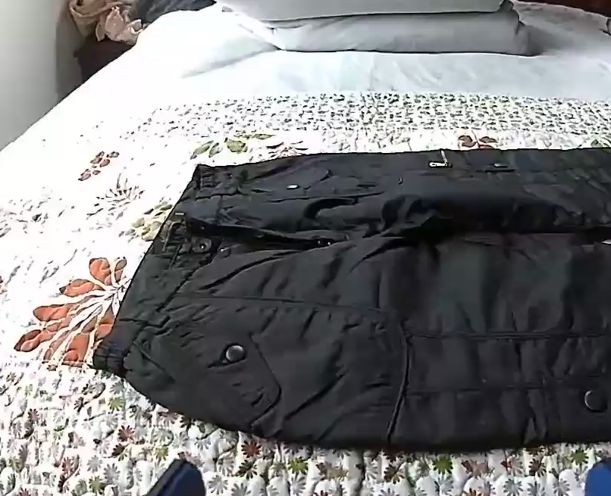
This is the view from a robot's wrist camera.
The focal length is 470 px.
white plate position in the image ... not in the image
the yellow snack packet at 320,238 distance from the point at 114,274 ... no yellow snack packet in view
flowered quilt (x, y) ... 37,263
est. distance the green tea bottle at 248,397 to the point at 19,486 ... not found
